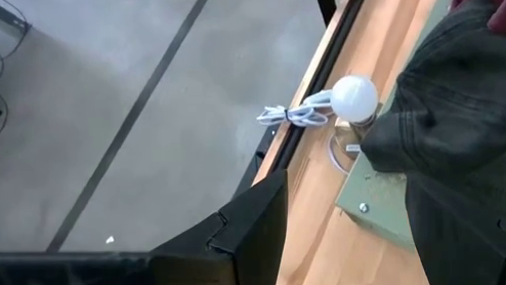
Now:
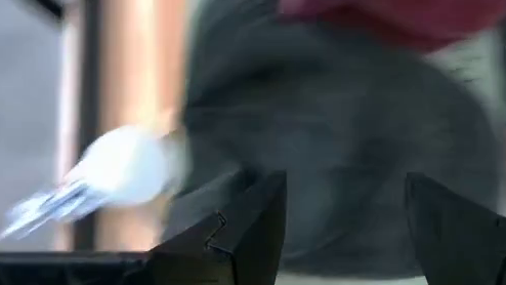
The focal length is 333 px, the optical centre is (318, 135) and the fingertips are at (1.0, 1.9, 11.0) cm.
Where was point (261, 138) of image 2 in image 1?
[445, 103]
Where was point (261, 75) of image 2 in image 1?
[465, 63]
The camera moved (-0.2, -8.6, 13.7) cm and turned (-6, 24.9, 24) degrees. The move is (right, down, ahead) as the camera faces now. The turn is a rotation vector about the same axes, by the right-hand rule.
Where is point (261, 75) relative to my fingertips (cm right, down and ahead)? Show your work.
In image 1: (465, 63)
Lens distortion: small
Without the rotation = (465, 63) rotated by (6, -24.9, -24) degrees = (271, 9)
Parallax in y = 9 - 75 = -66 px
Pixels from centre = 9 - 135 = -126 px
Depth = (focal length * move down - pixels from centre * move ahead) / parallax = (333 * (-8.6) - (-126) * 13.7) / (-66) = (-2863.8 - (-1726.2)) / (-66) = -1137.6 / (-66) = 17.2 cm
Right of the camera = (x - centre x) * depth / focal length = (261 - 318) * 17.2 / 333 = -2.9 cm
Down from the camera = (y - centre y) * depth / focal length = (75 - 135) * 17.2 / 333 = -3.1 cm
Offset = (right, down, depth) - fingertips = (-2.9, -3.1, 17.2) - (1.0, 1.9, 11.0) = (-3.9, -5.0, 6.2) cm
If I closed now, would that point be between the fingertips? no
